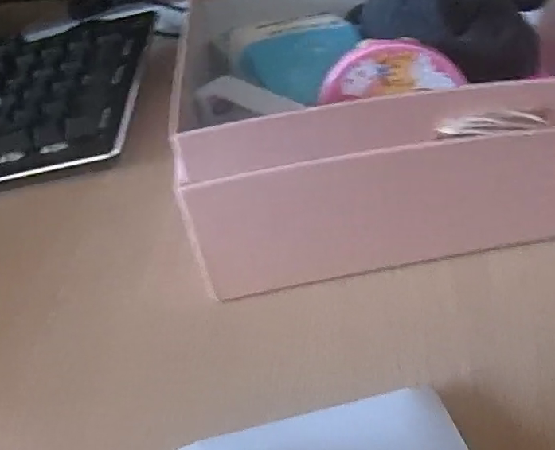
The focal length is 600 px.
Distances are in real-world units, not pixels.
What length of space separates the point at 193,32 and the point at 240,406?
0.570ft

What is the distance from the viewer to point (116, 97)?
1.019 ft

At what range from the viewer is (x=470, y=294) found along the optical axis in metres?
0.20

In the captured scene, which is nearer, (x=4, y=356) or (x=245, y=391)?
(x=245, y=391)

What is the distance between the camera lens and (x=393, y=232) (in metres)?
0.20

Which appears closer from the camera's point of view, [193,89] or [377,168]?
[377,168]

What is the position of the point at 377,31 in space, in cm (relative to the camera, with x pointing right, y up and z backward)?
(4.3, 8.9, -25.9)

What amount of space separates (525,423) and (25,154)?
0.27 m

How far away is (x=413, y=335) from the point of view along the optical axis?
0.19 meters

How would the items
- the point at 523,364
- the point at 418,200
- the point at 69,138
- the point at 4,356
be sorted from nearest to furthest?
the point at 523,364, the point at 418,200, the point at 4,356, the point at 69,138

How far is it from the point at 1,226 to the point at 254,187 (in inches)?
6.72

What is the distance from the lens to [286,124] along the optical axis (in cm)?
17.7

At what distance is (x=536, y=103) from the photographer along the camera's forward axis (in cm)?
17.7

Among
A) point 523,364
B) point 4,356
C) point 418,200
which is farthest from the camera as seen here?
point 4,356

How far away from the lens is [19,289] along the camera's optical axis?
247 mm

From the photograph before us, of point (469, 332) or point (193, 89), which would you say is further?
point (193, 89)

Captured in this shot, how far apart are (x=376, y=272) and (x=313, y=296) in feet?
0.08

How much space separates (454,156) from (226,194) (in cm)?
7.3

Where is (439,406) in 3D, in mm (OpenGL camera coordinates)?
(42, -47, -146)

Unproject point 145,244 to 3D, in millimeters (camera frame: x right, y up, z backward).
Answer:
(-57, -7, -252)

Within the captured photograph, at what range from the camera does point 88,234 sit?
26.6 centimetres

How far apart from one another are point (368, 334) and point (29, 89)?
0.25m

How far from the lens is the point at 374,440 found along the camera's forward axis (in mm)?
140
